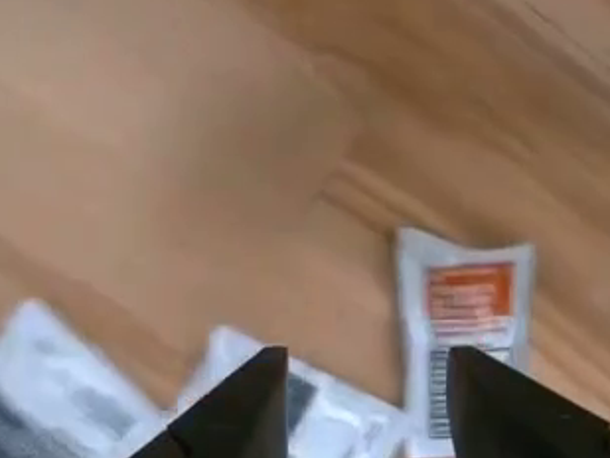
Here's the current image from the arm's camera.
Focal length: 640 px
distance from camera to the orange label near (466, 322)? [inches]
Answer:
6.4 in
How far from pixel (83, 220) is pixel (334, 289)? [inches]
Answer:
2.5 in
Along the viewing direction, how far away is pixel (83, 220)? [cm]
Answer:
15.9 cm
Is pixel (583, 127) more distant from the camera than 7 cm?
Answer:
yes
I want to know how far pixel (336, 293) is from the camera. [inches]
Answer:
6.3 in
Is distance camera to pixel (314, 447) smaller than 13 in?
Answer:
yes
